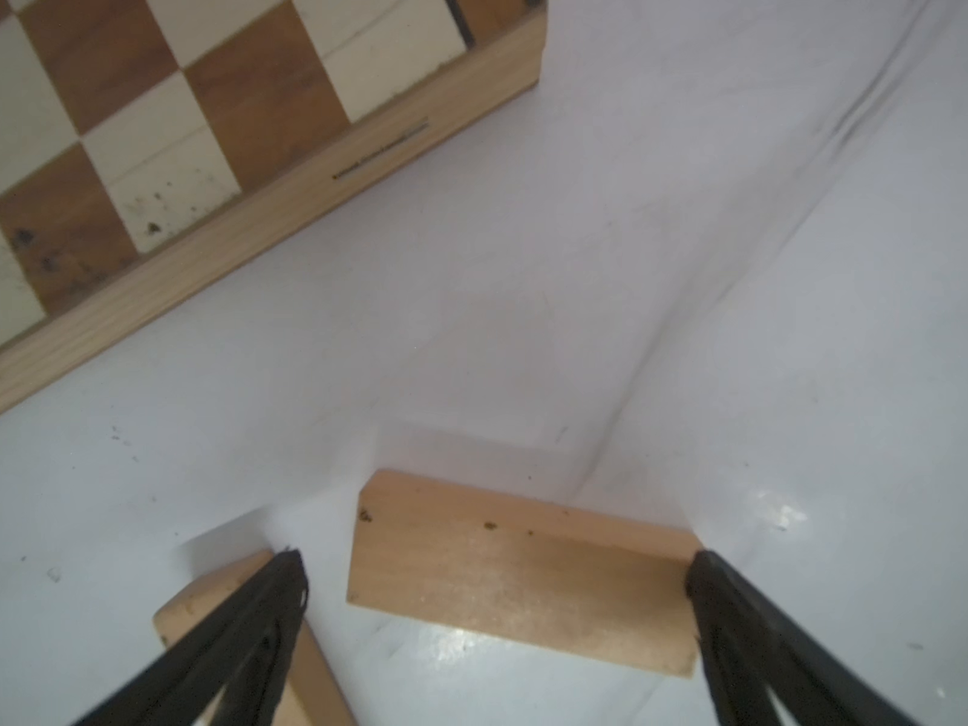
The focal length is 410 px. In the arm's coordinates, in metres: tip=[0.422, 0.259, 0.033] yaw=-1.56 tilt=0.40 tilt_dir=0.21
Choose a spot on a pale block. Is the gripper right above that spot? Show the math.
Pale block: pixel (523, 585)
Going straight down, the gripper lands at: (496, 566)
Offset right in the picture ≈ 0.007 m
Offset up in the picture ≈ -0.004 m
Picture right, in the arm's axes = (cos(yaw), sin(yaw)) = (cos(-1.56), sin(-1.56)) = (0.011, -1.000)
Picture up, in the arm's axes = (-sin(yaw), cos(yaw)) = (1.000, 0.011)
Move = offset right × picture right + offset up × picture up = 0.007 × (0.011, -1.000) + (-0.004) × (1.000, 0.011) = (-0.004, -0.007) m
New position = tip + move = (0.422, 0.259) + (-0.004, -0.007) = (0.418, 0.252) m
Distance to move = √((-0.004)² + (-0.007)²) = 0.008 m
Lined up (within 0.02 m)? 0.008 < 0.02, so yes
